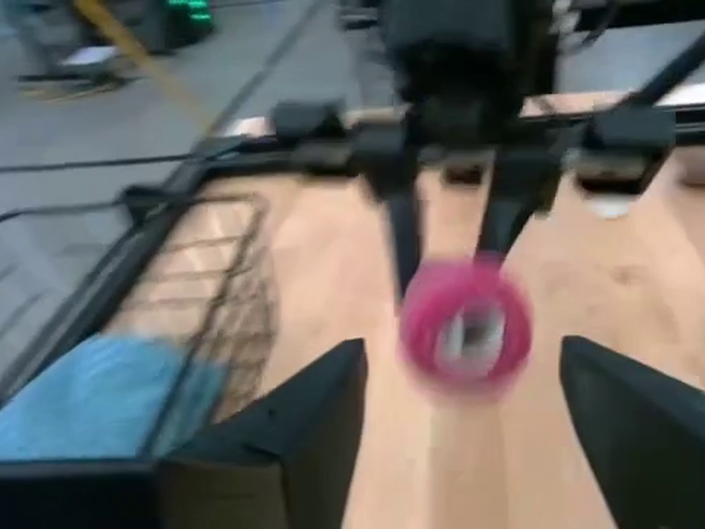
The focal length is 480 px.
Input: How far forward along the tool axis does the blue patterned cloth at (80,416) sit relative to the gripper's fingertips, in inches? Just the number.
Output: 5.4
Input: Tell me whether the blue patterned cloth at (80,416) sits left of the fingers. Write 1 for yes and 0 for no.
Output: 1
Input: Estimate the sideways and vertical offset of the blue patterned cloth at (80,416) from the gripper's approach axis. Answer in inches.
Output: left by 8.4, then down by 4.8
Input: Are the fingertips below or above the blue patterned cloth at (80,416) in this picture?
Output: above
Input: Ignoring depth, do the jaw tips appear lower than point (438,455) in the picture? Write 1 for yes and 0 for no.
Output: 0
